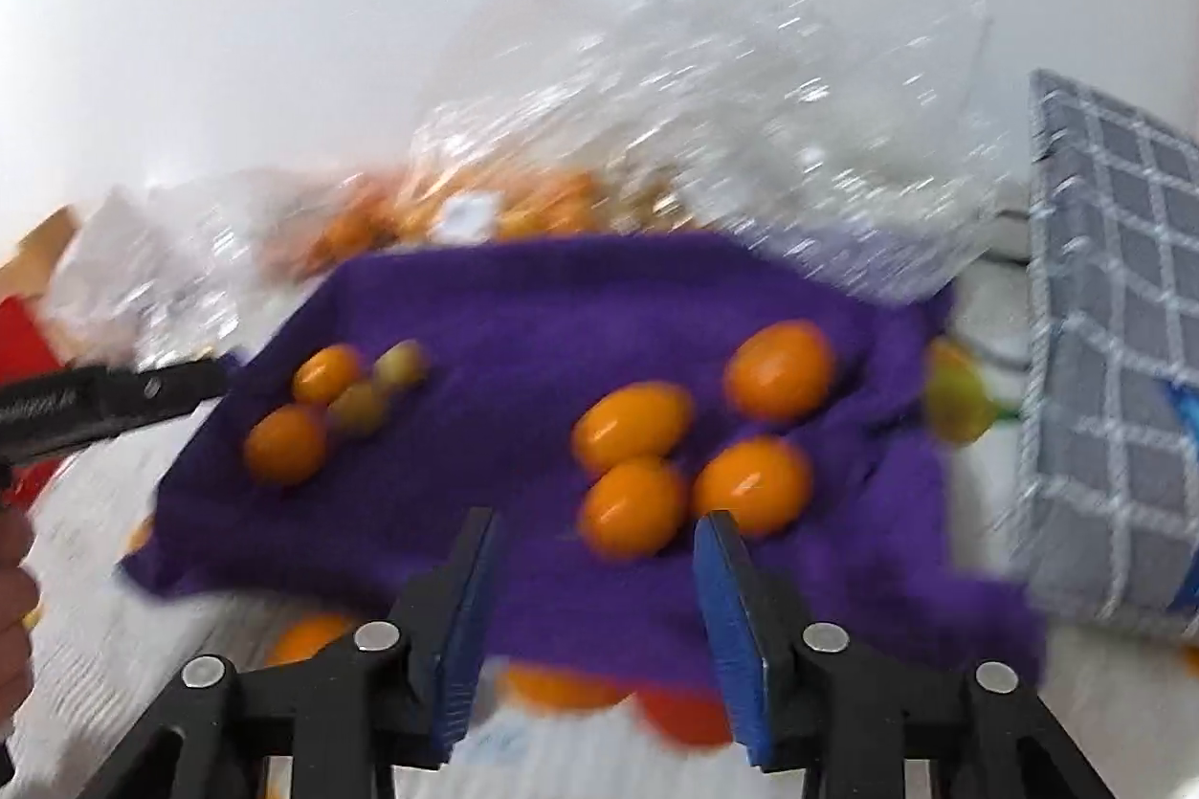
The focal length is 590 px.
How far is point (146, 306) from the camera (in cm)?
47.5
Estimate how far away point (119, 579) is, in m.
0.233
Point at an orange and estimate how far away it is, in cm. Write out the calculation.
Position in the image: (779, 377)
Edges: (729, 403), (829, 347)
Span in pixels = √((829 - 729)² + (403 - 347)²) = 115 px
True span ≈ 4.6 cm
Distance = focal length · true span / span in pixels = 590 · 4.6 / 115 = 23.6 cm
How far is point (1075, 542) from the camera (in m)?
0.139
